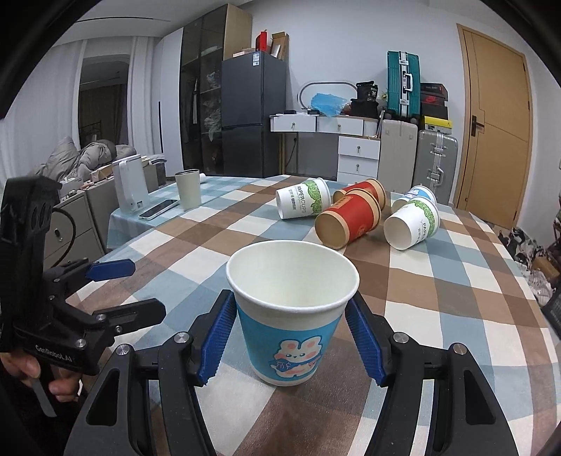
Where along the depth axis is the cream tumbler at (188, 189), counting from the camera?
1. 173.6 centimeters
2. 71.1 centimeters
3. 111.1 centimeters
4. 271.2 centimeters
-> 2
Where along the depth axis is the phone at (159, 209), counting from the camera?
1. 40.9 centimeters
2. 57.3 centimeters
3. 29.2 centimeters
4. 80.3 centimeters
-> 4
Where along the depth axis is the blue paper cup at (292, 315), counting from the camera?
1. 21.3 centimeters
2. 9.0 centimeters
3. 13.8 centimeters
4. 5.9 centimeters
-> 2
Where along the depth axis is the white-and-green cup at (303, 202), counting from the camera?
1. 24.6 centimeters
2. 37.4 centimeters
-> 2
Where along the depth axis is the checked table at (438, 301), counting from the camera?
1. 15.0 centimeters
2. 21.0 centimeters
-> 2
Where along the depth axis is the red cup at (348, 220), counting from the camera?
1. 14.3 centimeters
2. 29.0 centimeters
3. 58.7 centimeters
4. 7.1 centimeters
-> 2
